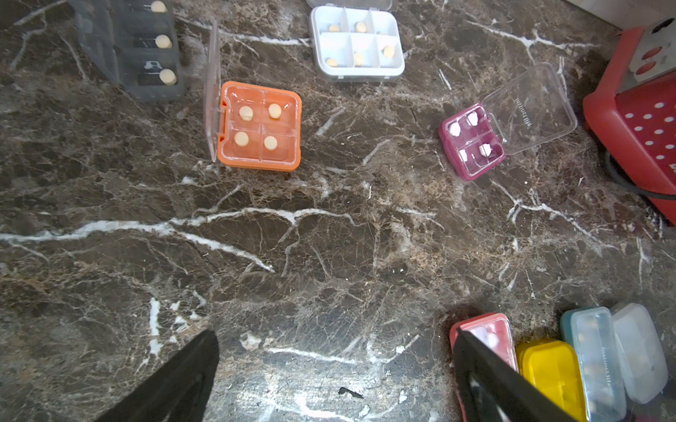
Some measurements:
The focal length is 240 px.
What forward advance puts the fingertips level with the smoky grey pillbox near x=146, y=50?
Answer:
15.3 cm forward.
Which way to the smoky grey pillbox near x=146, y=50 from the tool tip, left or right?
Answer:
Easy: left.
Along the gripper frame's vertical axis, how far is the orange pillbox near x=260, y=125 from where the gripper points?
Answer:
The up/down move of the end effector in its own frame that lines it up with the orange pillbox near x=260, y=125 is 5.7 cm up.
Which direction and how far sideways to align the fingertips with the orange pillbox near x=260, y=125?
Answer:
Something like 6.5 cm to the left.
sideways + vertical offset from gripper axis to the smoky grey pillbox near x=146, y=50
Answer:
It's 14.5 cm to the left and 10.9 cm up.
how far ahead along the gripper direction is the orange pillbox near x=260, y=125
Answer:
15.6 cm ahead.
